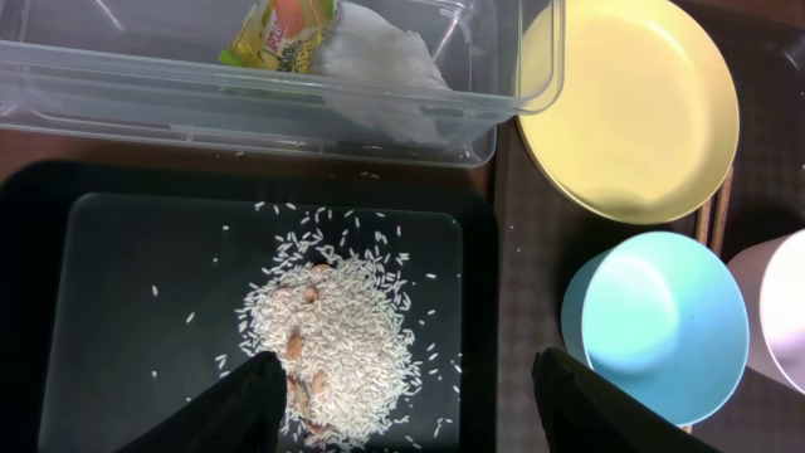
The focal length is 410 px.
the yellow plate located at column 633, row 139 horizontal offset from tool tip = right 17.8 centimeters
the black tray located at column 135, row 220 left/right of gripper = left
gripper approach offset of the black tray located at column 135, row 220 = 15.5 centimeters
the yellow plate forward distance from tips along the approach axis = 24.5 centimeters
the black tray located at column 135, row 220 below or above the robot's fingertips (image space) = above
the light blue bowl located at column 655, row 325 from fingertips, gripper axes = right 18.4 centimeters / down 12.3 centimeters / forward 16.5 centimeters
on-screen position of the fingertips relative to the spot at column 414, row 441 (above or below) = above
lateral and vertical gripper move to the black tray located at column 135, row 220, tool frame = left 16.6 centimeters / down 3.4 centimeters
